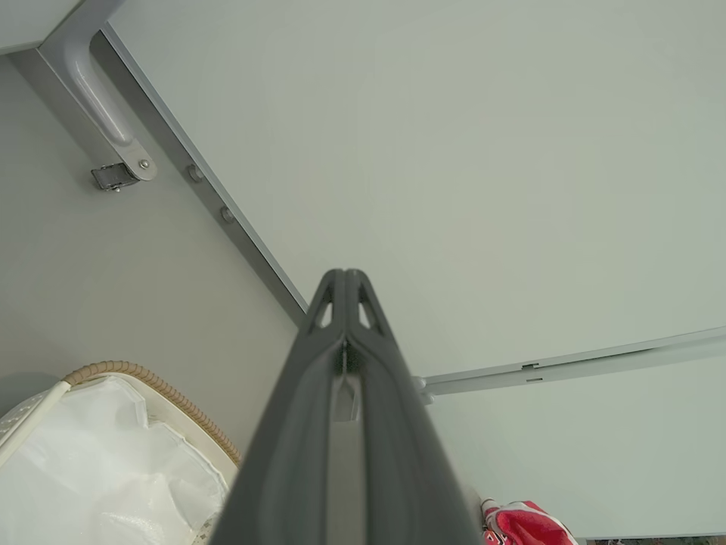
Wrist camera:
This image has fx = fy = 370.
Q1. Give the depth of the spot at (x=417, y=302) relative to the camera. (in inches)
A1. 30.1 in

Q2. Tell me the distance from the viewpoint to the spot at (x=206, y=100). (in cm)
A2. 55.4 cm

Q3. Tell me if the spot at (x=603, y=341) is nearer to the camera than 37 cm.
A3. no

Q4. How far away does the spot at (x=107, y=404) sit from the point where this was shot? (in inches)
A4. 13.8 in

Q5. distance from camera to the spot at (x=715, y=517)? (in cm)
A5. 112.2 cm

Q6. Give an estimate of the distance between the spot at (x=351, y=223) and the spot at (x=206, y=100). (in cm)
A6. 31.6 cm

